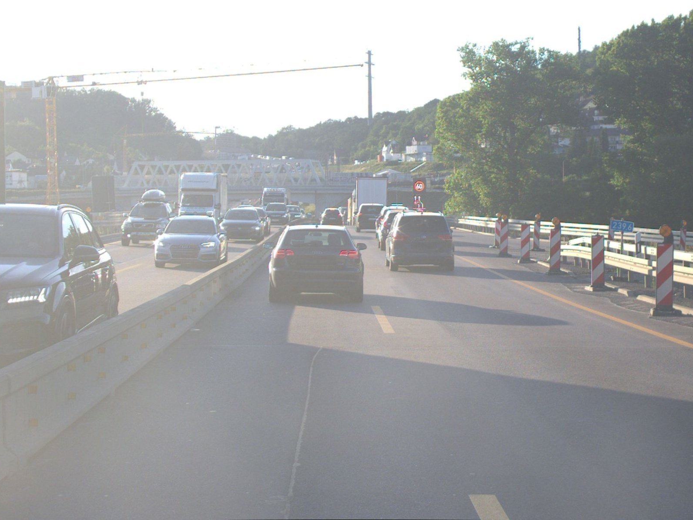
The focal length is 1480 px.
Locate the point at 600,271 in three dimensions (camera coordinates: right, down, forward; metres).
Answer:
(6.69, 0.32, 39.06)

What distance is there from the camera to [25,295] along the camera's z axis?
13.7 meters

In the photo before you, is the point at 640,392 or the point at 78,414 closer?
the point at 78,414

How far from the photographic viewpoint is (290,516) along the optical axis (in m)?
7.88

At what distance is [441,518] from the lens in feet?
25.9

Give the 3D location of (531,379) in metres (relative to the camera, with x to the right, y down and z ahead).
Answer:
(1.84, 1.18, 14.78)

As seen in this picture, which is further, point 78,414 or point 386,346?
point 386,346

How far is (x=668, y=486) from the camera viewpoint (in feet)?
29.0

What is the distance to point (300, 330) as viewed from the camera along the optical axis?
20705 mm

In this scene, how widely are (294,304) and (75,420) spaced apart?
15.6 metres

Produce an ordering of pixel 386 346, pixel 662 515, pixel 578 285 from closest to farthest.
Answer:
pixel 662 515 → pixel 386 346 → pixel 578 285

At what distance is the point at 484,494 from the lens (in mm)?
8431

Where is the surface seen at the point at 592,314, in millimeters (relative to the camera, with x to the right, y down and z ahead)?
(4092, 895, 24658)

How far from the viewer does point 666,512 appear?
802 cm

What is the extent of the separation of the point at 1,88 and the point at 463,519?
20.0 m

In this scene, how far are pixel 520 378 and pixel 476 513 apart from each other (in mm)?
6843

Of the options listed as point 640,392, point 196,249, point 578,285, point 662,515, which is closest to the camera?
point 662,515

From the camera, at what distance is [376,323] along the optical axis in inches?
869

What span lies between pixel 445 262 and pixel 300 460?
30.2 m

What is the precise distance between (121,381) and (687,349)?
8090mm

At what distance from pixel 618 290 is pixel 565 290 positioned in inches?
44.0

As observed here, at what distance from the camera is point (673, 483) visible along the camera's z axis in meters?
8.90
